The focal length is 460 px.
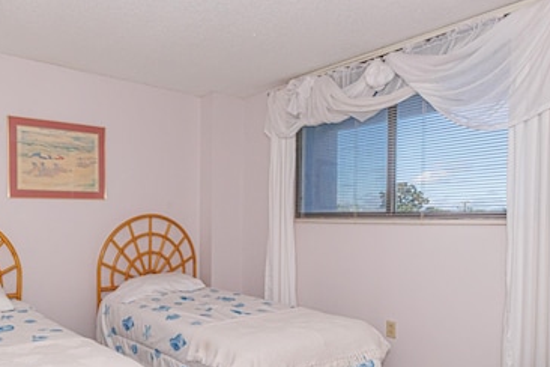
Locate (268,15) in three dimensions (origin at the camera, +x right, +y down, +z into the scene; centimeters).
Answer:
(-5, -98, 289)

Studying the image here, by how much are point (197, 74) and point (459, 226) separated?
233cm

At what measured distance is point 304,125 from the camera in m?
4.02

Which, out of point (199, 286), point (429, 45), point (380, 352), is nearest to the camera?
point (380, 352)

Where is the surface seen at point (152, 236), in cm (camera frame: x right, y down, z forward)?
(-114, 50, 419)

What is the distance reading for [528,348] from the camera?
2636 mm

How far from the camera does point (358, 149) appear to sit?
12.4 feet

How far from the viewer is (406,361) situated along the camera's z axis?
325cm

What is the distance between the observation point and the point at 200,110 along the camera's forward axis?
4652 millimetres

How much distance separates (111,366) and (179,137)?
2.91m

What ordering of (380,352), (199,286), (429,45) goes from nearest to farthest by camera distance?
(380,352)
(429,45)
(199,286)

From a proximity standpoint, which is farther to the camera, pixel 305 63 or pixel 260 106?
pixel 260 106

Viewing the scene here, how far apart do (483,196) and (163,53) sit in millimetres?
2376

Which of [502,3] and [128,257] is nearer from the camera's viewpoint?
[502,3]

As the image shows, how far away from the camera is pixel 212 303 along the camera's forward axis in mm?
3330

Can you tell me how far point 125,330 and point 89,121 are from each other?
5.90ft

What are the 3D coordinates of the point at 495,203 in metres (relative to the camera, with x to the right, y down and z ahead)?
(1.32, 0.14, 2.96)

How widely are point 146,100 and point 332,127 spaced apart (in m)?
1.70

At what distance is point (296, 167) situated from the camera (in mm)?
4179

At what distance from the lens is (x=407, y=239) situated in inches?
131

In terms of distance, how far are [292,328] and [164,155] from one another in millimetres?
2367

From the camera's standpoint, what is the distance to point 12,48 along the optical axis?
331cm

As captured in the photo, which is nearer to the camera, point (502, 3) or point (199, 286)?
point (502, 3)
